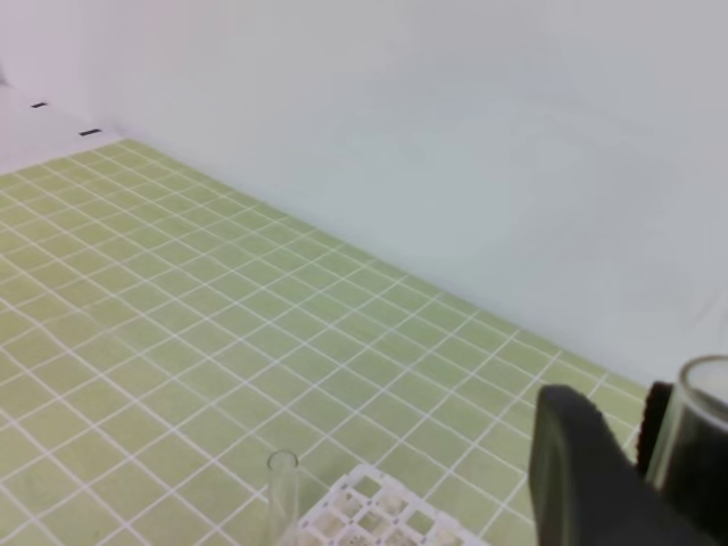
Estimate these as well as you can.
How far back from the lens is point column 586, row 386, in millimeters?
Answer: 653 millimeters
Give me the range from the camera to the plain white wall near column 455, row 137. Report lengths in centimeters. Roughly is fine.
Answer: 69 centimeters
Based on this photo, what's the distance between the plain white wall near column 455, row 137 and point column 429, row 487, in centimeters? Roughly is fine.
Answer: 34 centimeters
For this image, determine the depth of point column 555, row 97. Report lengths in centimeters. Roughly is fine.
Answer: 61 centimeters
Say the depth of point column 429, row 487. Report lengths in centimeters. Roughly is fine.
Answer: 53 centimeters
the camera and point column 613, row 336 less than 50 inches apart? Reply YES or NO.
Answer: YES
